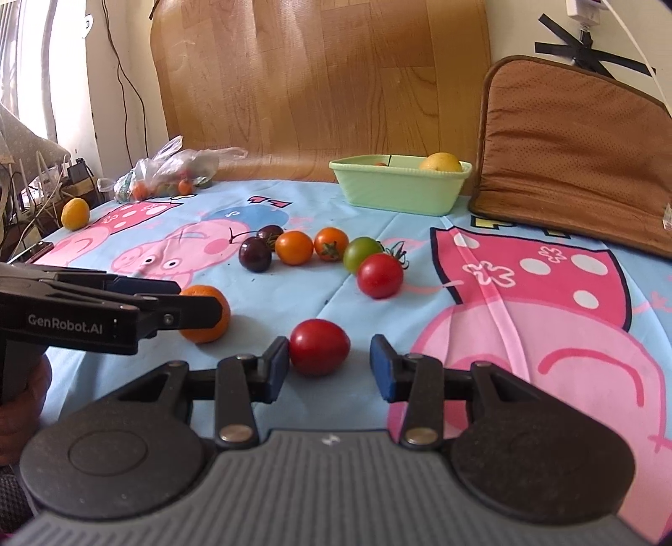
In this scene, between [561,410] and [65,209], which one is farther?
[65,209]

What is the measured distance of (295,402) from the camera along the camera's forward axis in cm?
14.0

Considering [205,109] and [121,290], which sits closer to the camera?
[121,290]

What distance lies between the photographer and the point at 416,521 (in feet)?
0.113

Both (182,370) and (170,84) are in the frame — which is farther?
(170,84)

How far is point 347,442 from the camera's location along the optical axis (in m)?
0.053

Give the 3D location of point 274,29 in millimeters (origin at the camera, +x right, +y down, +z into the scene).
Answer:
(-103, -445, 446)

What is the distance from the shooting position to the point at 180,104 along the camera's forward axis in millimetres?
635

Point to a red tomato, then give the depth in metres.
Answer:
(319, 352), 0.137 metres

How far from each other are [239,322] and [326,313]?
58mm

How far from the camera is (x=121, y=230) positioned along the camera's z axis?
397 mm

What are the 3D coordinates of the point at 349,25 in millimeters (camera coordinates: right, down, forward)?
(32, -391, 388)

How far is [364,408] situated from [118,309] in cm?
11.6

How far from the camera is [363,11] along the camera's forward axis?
365 mm

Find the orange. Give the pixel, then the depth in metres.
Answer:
[209, 335], 0.176 metres

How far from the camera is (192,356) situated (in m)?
0.172

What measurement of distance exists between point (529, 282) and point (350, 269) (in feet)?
0.457

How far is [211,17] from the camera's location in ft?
1.540

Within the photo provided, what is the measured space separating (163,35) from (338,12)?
483 mm
